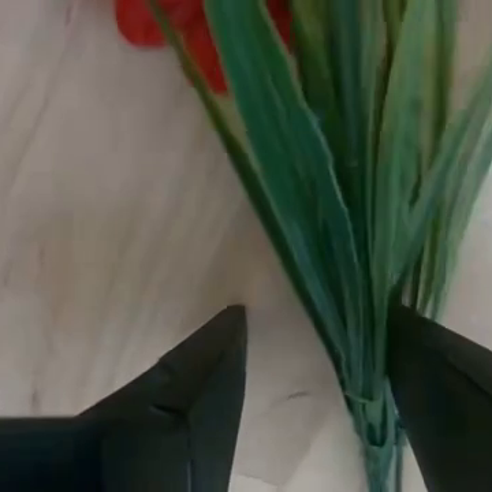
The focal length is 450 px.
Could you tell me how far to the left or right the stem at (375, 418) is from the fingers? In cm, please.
1.6cm right

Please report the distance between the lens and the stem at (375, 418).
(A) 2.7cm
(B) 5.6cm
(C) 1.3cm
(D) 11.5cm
D

